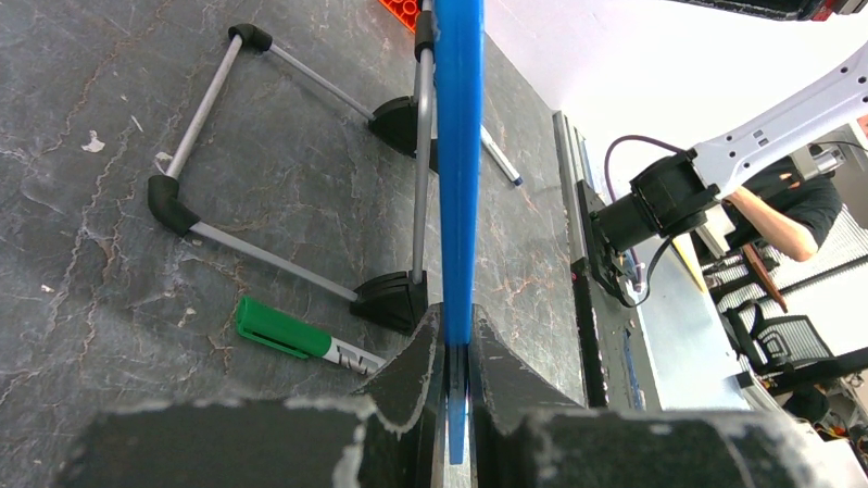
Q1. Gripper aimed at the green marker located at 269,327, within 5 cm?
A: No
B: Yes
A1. A

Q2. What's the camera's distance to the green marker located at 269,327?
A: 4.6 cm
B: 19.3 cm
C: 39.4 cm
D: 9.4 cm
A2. B

